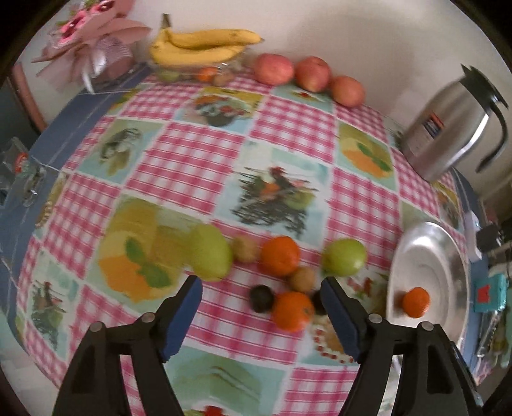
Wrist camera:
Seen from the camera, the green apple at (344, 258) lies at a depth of 17.0 centimeters.
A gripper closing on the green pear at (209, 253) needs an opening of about 3.8 centimeters.
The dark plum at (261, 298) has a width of 2.3 centimeters.
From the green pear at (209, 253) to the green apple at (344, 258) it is 12.1 centimeters.
